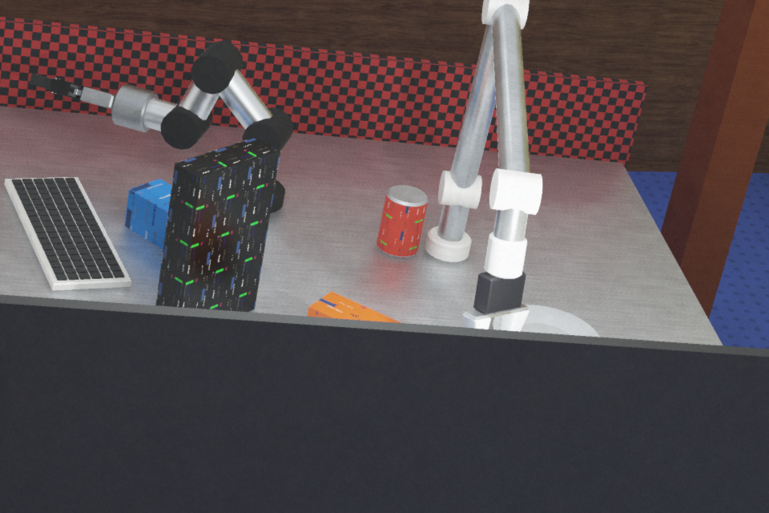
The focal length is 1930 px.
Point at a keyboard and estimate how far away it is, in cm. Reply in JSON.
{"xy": [66, 234], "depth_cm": 321.3}
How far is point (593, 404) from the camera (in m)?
2.541
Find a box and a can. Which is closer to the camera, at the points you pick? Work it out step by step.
Box: pixel (218, 228), depth ≈ 296.5 cm
Can: pixel (402, 221), depth ≈ 333.9 cm
Depths: 296.5 < 333.9
Answer: box
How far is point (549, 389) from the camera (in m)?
2.518
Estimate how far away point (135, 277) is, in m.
3.163
